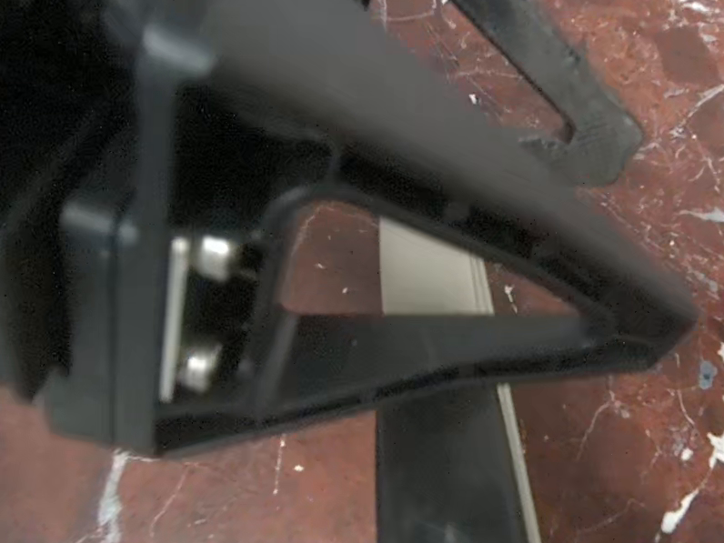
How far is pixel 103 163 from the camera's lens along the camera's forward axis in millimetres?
65

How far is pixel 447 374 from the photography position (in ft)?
0.305

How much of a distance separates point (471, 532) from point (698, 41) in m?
0.216

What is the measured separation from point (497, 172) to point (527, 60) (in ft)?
0.182

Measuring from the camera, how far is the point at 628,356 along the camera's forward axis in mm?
90

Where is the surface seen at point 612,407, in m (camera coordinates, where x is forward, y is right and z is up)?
(0.170, 0.073, -0.037)

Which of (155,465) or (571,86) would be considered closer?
(571,86)

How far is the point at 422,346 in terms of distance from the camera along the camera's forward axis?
0.092m

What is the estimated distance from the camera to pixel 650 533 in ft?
0.500

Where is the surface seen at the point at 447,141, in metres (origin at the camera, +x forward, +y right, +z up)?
(0.061, 0.009, 0.012)

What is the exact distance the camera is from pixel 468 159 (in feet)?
0.205

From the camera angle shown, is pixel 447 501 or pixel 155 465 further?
pixel 155 465

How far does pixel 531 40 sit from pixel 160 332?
78 mm

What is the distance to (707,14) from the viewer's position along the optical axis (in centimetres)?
23.5

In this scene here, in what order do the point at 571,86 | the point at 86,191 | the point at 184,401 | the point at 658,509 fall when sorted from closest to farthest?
the point at 86,191 → the point at 184,401 → the point at 571,86 → the point at 658,509

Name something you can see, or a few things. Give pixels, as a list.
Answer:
- flat bar (442, 425)

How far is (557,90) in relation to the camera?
0.113m

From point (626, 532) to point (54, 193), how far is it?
0.498 ft
